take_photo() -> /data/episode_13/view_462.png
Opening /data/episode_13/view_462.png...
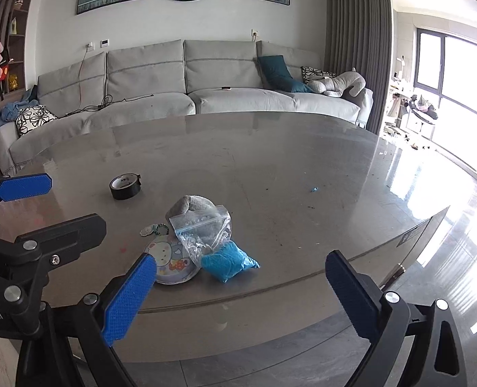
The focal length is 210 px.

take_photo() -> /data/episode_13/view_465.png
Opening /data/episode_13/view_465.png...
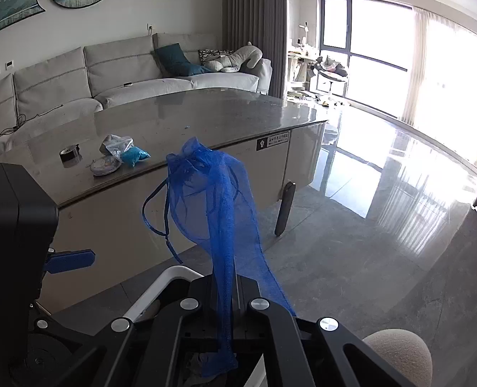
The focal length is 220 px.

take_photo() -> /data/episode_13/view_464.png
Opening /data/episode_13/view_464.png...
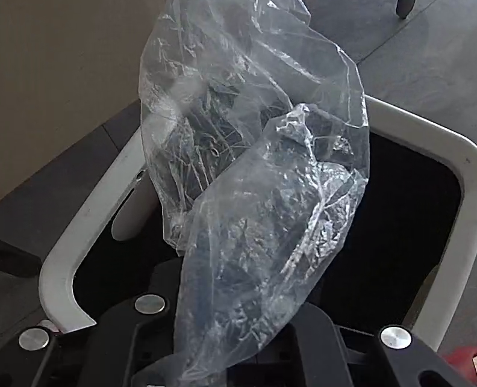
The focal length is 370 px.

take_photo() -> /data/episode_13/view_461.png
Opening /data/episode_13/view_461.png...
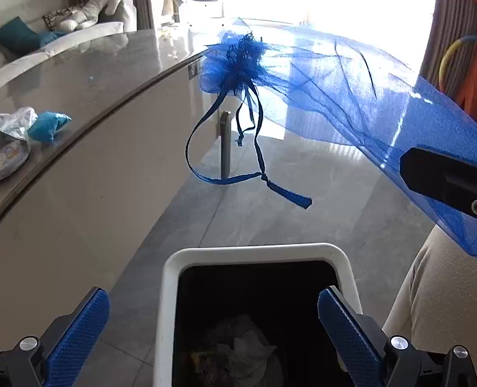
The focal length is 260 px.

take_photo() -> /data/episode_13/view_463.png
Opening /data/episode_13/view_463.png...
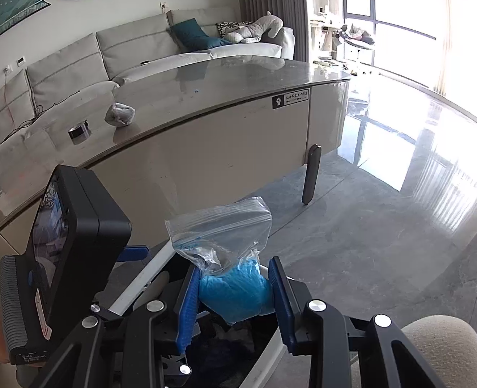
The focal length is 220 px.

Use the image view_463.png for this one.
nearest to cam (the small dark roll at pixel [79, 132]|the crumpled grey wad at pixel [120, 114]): The crumpled grey wad
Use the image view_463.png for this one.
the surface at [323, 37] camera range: 2.738 meters
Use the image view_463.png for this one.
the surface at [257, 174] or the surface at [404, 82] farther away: The surface at [404, 82]
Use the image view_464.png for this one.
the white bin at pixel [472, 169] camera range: 0.167 meters
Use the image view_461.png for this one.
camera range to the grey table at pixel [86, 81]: 0.329 meters
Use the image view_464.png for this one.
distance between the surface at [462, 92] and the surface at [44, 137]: 0.583 meters
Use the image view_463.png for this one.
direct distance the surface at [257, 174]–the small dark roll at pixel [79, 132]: 0.414 meters
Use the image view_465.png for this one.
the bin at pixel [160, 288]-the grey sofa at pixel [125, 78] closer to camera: The bin
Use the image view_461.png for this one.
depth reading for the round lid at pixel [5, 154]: 0.167 meters
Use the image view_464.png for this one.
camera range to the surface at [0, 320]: 0.511 meters
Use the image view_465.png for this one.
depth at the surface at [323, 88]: 3.313 meters
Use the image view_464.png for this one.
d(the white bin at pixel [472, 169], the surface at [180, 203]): 0.149 meters
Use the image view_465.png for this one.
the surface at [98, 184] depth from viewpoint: 0.283 meters
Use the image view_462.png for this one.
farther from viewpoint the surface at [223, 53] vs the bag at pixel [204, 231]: The surface at [223, 53]
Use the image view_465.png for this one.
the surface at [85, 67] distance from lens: 1.339 meters
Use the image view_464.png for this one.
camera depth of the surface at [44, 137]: 0.335 meters
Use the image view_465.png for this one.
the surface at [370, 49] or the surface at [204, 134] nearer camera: The surface at [204, 134]
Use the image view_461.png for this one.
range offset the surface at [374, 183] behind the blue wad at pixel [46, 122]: 0.602 meters
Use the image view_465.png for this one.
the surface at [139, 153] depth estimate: 0.320 meters
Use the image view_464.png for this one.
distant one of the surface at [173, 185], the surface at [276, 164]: The surface at [173, 185]
